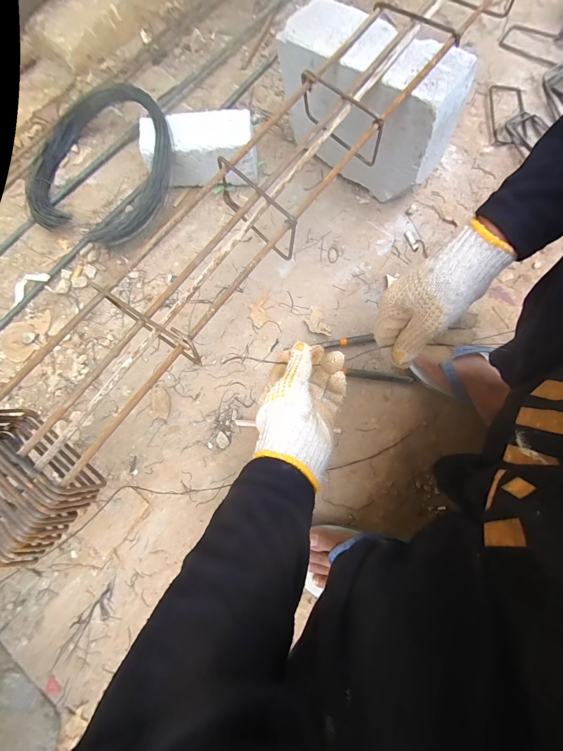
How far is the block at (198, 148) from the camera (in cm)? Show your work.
Edge pixels: (141, 156), (255, 147)
Actual span ≈ 21.7 cm
Span in pixels = √((255 - 141)² + (156 - 147)²) = 114 px
Focal length ≈ 300 px
Depth = focal length × actual span / span in pixels = 300 × 21.7 / 114 = 57.1 cm
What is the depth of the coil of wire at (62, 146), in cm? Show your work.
Edge pixels: (106, 84), (107, 247)
Actual span ≈ 30.7 cm
Span in pixels = √((107 - 106)² + (247 - 84)²) = 163 px
Depth = focal length × actual span / span in pixels = 300 × 30.7 / 163 = 56.5 cm
